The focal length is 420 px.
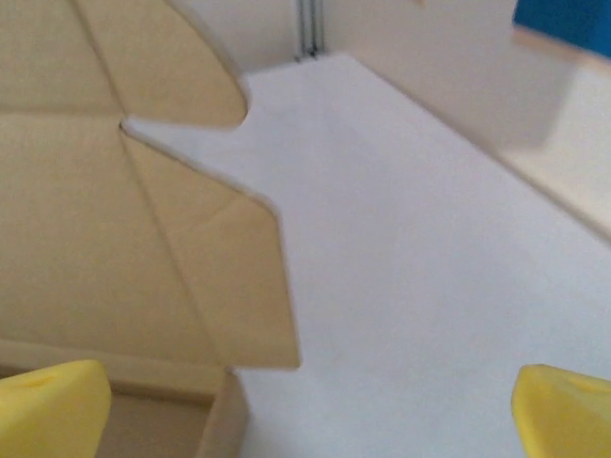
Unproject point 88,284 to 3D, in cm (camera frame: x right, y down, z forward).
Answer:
(-9.8, 2.5, 18.8)

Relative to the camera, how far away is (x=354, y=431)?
25.6 centimetres

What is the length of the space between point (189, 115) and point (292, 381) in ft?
0.708

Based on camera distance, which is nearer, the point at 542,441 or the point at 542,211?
the point at 542,441

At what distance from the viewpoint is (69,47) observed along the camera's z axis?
0.109 meters

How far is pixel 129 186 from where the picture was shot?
13.9cm

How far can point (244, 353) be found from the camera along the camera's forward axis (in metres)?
0.208

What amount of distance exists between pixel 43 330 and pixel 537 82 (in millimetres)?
427

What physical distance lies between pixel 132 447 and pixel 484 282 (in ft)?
0.902

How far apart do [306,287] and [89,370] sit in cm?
25.6

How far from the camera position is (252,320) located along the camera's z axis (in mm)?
185

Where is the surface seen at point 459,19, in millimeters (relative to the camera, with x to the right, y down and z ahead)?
(160, -217, 434)

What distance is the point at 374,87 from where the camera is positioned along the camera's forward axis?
0.577 meters

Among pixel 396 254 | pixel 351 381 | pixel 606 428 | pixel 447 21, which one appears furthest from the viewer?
pixel 447 21

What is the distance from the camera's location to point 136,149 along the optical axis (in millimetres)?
128

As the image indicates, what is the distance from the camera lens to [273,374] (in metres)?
0.286

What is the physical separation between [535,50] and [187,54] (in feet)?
1.215

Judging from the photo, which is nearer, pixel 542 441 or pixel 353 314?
pixel 542 441

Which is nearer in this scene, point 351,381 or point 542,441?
point 542,441

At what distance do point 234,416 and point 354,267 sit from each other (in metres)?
0.158

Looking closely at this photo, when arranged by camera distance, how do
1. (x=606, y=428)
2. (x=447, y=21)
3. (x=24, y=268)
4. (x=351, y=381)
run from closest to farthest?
(x=606, y=428), (x=24, y=268), (x=351, y=381), (x=447, y=21)

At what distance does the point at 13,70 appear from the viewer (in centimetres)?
11.6

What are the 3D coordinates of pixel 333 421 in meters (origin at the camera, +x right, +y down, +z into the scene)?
(0.018, 0.121, 0.261)
